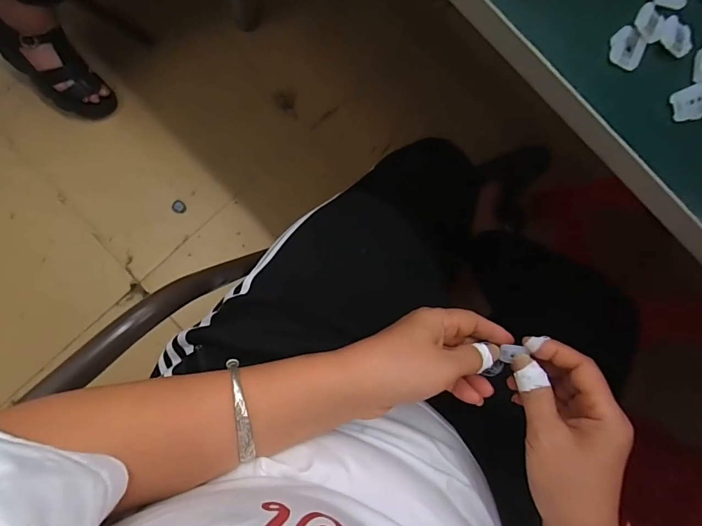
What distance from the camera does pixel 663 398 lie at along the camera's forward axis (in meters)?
0.591

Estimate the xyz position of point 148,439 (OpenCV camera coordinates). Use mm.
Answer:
(-117, 102, 238)

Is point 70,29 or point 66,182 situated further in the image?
point 66,182

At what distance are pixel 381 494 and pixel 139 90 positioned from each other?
0.976m

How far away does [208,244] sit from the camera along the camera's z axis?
0.922m

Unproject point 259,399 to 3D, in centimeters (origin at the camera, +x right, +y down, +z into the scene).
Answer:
(-5.7, 8.5, 25.9)

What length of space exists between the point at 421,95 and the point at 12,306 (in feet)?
3.251

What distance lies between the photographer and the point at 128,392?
0.245m

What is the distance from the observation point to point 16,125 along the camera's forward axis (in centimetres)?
91.6

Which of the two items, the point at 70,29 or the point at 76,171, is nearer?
the point at 70,29

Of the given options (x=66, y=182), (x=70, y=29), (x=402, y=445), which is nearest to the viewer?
(x=402, y=445)

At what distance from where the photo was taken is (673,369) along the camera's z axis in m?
0.566

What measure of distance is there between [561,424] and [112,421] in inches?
11.11

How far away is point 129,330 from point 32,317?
73.8 cm

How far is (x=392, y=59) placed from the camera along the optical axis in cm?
91.7

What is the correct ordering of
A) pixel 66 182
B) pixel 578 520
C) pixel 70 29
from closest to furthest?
pixel 578 520 → pixel 70 29 → pixel 66 182

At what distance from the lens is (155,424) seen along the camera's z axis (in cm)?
24.1

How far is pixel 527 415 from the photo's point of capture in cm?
29.2

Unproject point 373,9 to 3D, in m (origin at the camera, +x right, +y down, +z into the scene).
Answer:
(0.048, -0.544, 0.886)

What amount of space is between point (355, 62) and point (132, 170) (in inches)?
21.94

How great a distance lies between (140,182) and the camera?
92.6 centimetres

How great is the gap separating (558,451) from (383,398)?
118 mm
